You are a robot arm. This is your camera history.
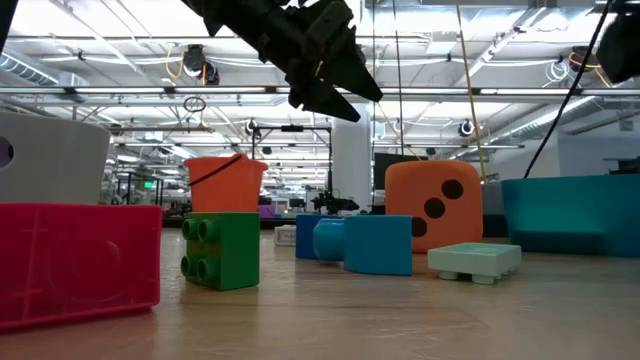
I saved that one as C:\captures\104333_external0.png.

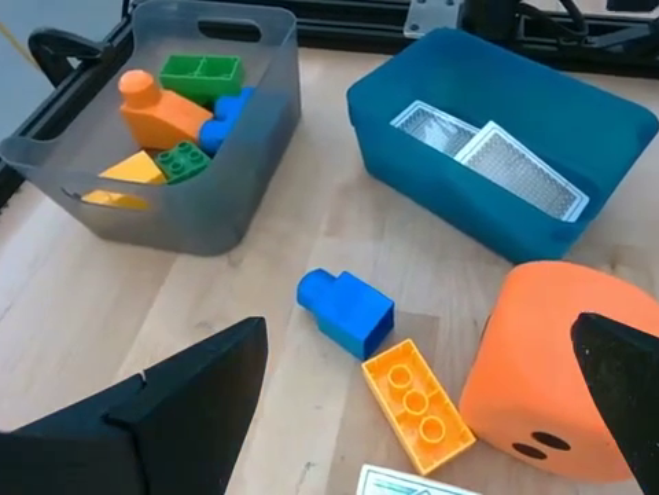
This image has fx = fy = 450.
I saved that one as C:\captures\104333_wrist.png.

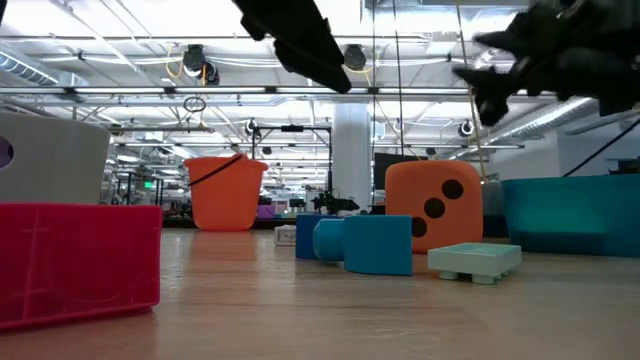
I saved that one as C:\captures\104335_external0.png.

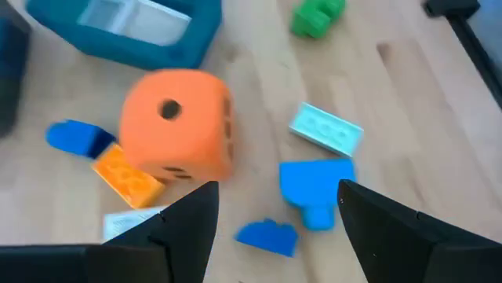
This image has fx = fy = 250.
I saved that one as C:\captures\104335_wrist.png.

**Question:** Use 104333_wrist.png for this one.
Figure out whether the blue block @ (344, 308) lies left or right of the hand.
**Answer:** left

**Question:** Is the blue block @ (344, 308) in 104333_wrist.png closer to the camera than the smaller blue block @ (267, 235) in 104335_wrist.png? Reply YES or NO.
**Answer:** NO.

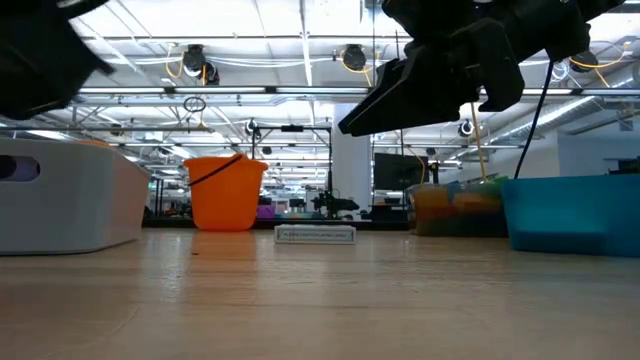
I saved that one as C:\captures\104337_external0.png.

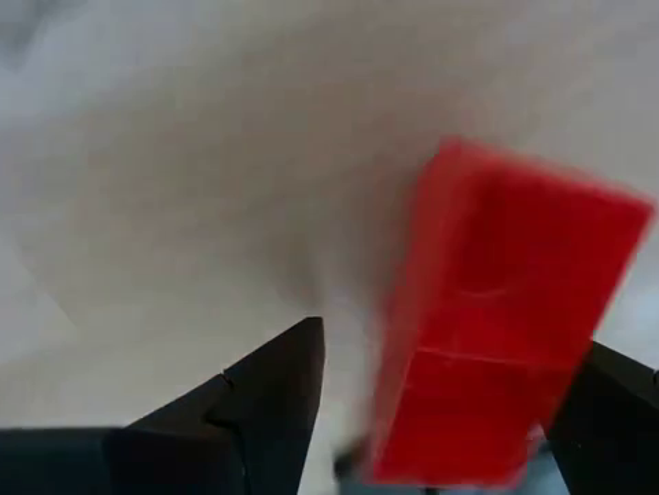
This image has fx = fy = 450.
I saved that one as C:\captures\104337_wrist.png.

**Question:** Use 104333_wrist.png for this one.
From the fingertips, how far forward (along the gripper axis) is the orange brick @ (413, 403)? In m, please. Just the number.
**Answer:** 0.10

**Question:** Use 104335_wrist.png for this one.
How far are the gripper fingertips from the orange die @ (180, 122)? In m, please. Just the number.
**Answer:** 0.11

